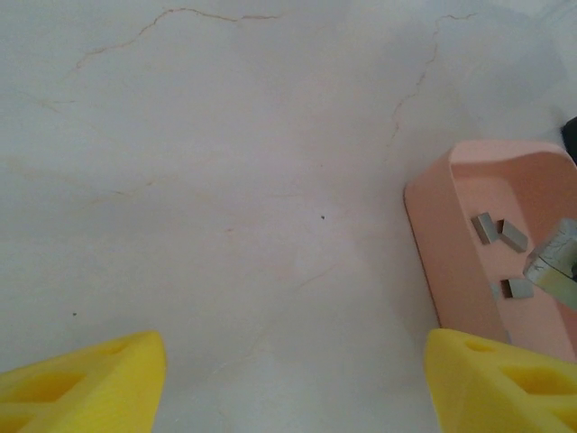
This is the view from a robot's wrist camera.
The estimated depth of the spot at pixel (417, 419) from the camera is 18.3 cm.
distance from the spot at pixel (346, 419) to the spot at pixel (285, 263) is roughly 7.9 cm
The spot at pixel (216, 206) sits 17.2 cm from the camera.
Measured in 3D, the distance from the spot at pixel (298, 293) to the spot at pixel (216, 206) is 5.9 cm.
Of the spot at pixel (285, 263) and the spot at pixel (540, 329), the one farther from the camera is the spot at pixel (540, 329).
As far as I can tell, the spot at pixel (346, 419) is 16.7 cm from the camera.
The vector from the spot at pixel (540, 329) to the spot at pixel (127, 187) has a length of 27.2 cm.
